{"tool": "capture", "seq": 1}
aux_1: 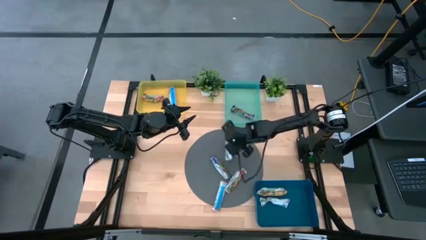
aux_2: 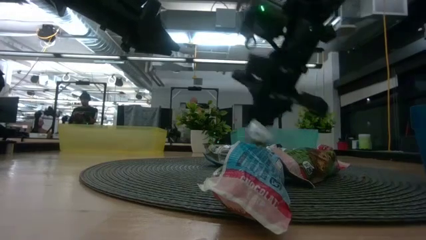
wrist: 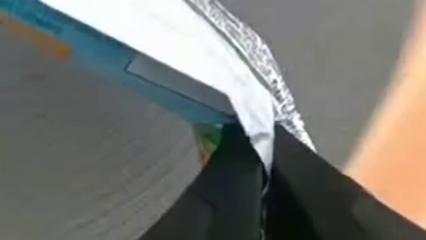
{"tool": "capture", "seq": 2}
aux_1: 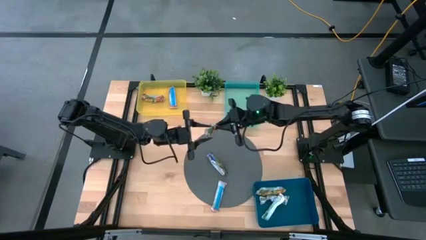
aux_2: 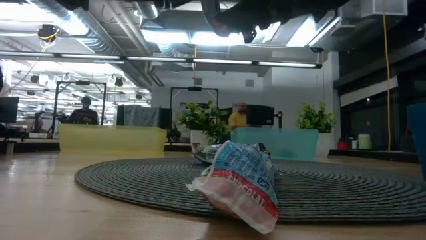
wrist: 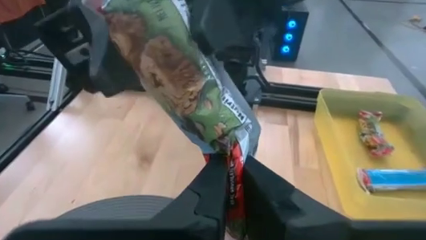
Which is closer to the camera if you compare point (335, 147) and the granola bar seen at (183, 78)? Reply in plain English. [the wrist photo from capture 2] That's the granola bar seen at (183, 78).
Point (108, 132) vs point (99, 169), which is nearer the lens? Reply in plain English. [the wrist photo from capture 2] Point (99, 169), I think.
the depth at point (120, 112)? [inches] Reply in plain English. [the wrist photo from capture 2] It's about 21.2 inches away.
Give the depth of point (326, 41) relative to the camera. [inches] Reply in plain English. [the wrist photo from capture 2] Estimated at 119.6 inches.
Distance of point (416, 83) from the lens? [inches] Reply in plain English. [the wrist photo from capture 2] Approximately 93.1 inches.
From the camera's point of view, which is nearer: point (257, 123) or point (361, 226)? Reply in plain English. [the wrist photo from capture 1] It looks like point (361, 226) is nearer.
